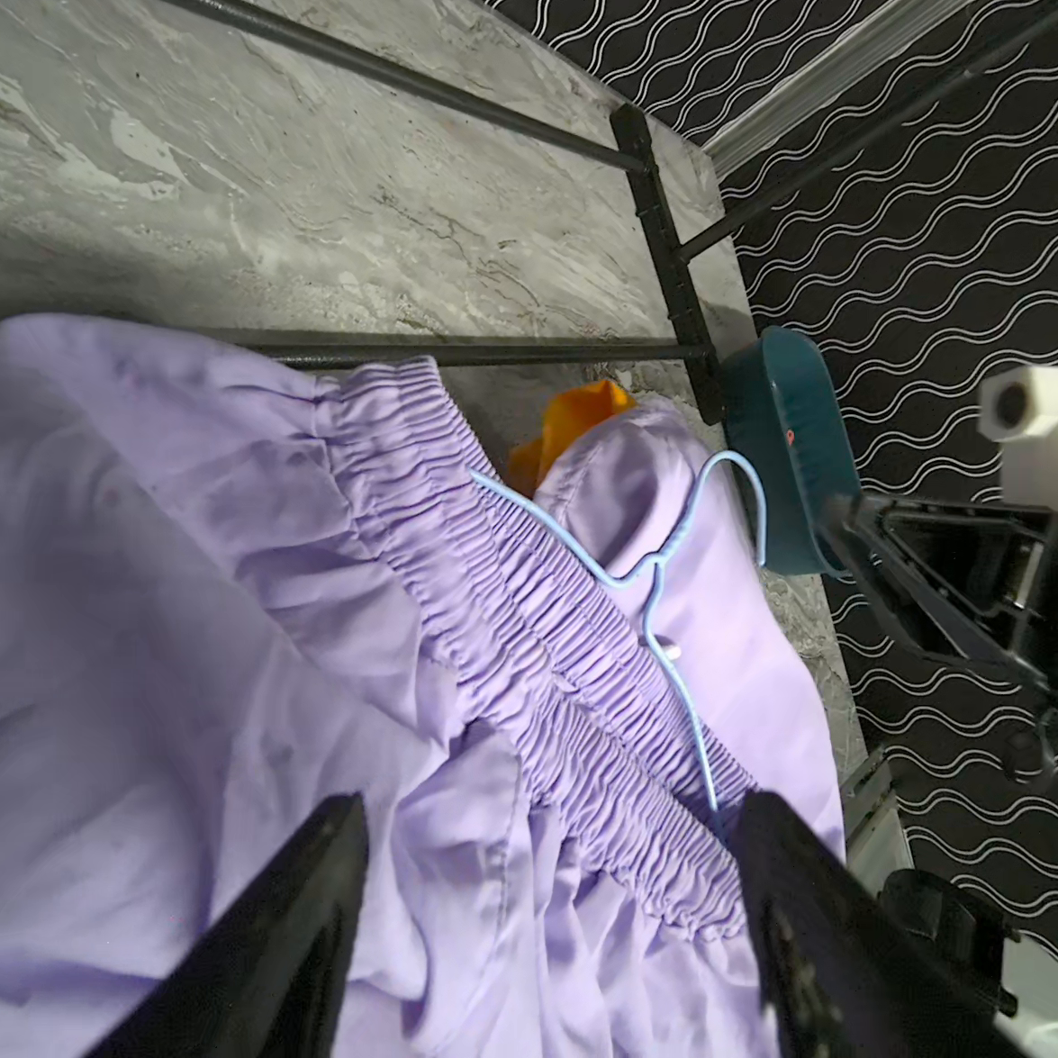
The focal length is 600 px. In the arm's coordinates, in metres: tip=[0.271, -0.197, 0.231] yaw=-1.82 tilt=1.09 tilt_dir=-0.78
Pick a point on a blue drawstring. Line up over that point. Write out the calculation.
Blue drawstring: at (658, 556)
Going straight down, the gripper lands at: (355, 809)
Offset right in the image: about 0.131 m
Offset up in the image: about 0.086 m
Image right, in the arm's axes = (cos(yaw), sin(yaw)) = (cos(-1.82), sin(-1.82)) = (-0.247, -0.969)
Image up, in the arm's axes = (-sin(yaw), cos(yaw)) = (0.969, -0.247)
Move = offset right * image right + offset up * image up = 0.131 * (-0.247, -0.969) + 0.086 * (0.969, -0.247) = (0.051, -0.148) m
Goal = tip + move = (0.271, -0.197) + (0.051, -0.148) = (0.322, -0.345) m
Distance to move = sqrt(0.051^2 + (-0.148)^2) = 0.157 m
Lined up before moving (within 0.02 m)? 0.157 >= 0.02, so no
